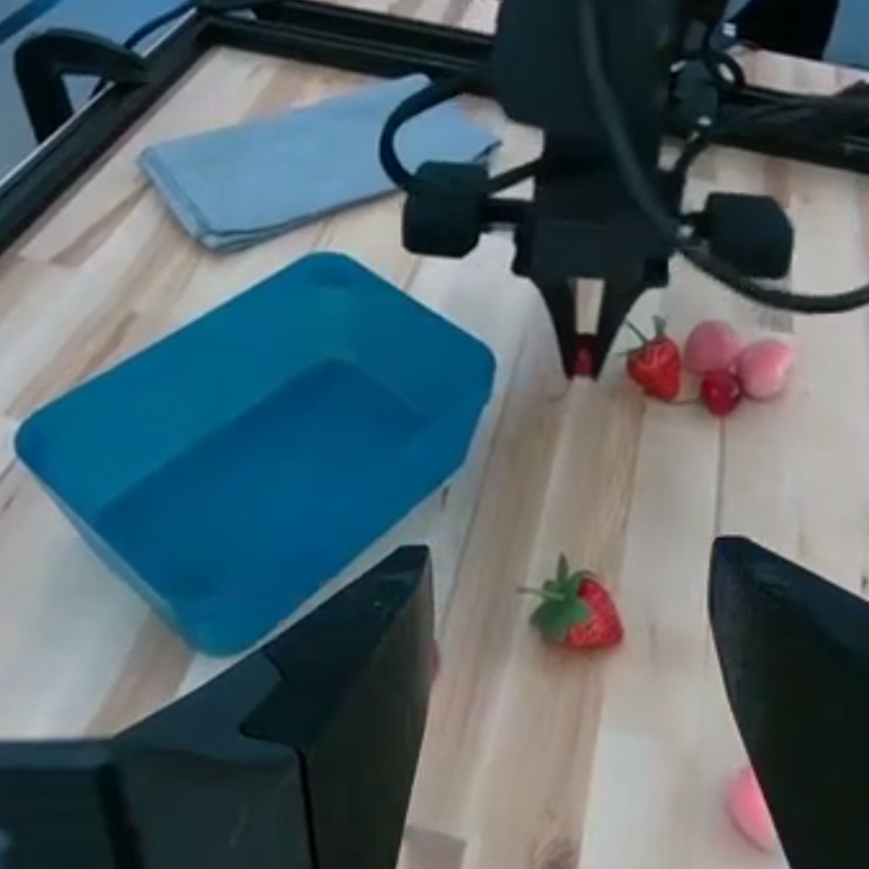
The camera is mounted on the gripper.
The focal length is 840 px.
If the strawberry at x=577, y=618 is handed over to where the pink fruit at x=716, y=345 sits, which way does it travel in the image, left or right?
right

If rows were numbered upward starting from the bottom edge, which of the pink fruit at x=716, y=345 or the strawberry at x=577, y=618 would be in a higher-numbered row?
the pink fruit

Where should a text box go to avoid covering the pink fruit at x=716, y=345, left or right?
left

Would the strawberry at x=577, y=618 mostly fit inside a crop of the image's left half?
no

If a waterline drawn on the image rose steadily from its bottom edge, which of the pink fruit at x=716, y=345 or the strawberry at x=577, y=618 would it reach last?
the pink fruit

